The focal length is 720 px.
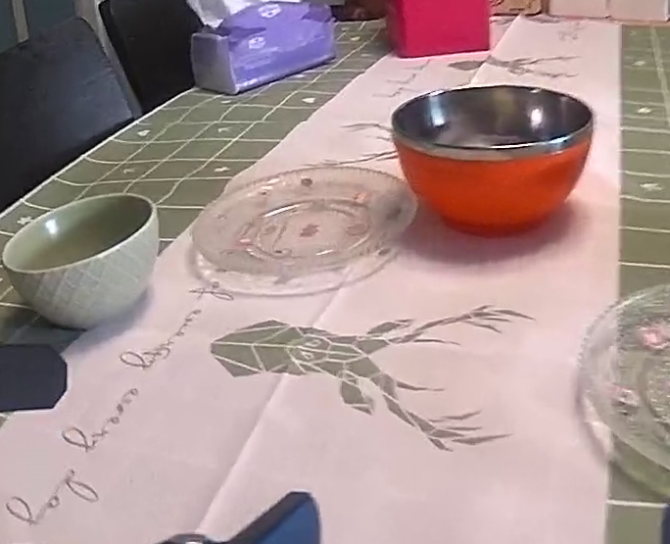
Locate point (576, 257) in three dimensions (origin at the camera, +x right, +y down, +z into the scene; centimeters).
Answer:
(14.5, -1.0, 42.8)

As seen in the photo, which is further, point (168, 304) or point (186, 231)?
point (186, 231)

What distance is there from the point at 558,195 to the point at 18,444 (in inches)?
13.34

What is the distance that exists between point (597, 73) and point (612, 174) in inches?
11.73

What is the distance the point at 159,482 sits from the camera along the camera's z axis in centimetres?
31.0

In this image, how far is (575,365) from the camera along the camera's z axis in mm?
339

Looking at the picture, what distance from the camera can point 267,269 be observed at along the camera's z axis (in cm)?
45.8

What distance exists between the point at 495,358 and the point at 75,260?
0.924 ft

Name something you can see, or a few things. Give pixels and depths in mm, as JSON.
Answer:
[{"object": "purple tissue box", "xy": [261, 44], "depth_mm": 839}, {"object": "pink box", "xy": [437, 5], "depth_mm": 870}]

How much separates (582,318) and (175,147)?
0.460 metres

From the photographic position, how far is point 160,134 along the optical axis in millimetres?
743

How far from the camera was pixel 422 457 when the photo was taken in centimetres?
30.0

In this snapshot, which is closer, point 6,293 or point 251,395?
point 251,395

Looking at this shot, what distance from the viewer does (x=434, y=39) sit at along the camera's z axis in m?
0.893

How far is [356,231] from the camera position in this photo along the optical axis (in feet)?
1.588

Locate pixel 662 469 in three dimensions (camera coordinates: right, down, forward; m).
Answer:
(0.132, 0.080, 0.271)

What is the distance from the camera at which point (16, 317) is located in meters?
0.458

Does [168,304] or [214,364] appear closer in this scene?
[214,364]
